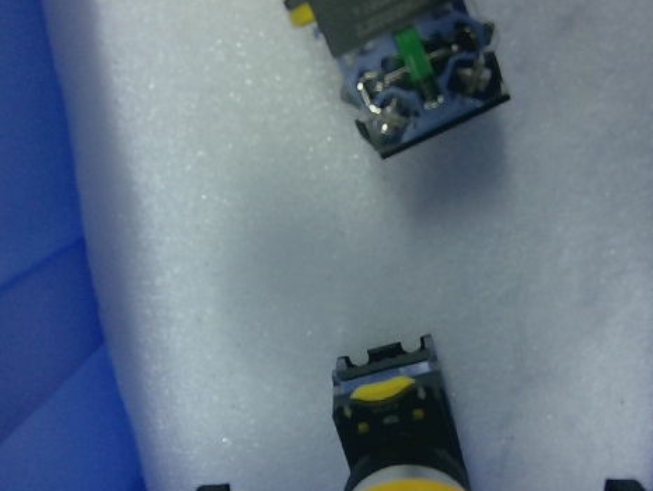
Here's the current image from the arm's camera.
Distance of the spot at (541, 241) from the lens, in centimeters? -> Along the camera's viewing axis, the spot at (541, 241) is 18.3 cm out.
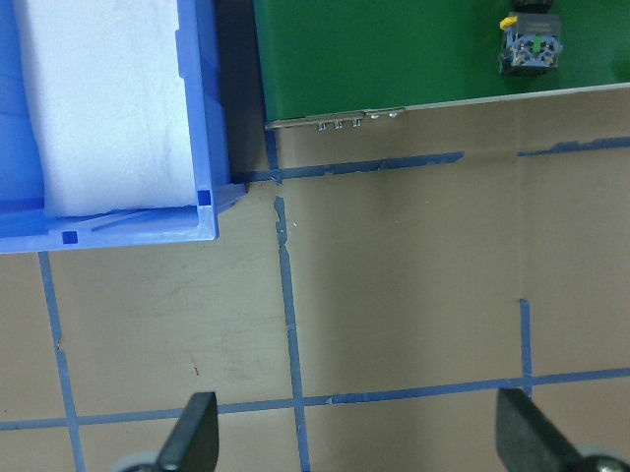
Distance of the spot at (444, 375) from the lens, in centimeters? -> Along the camera's viewing axis, the spot at (444, 375) is 47.7 cm out.
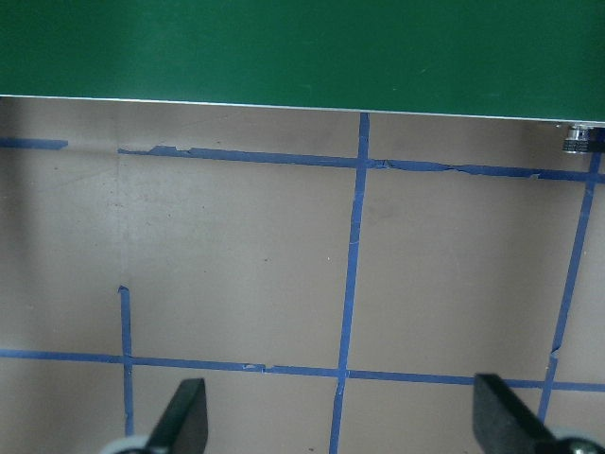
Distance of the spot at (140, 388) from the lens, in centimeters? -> Along the camera's viewing axis, the spot at (140, 388) is 50.8 cm out.
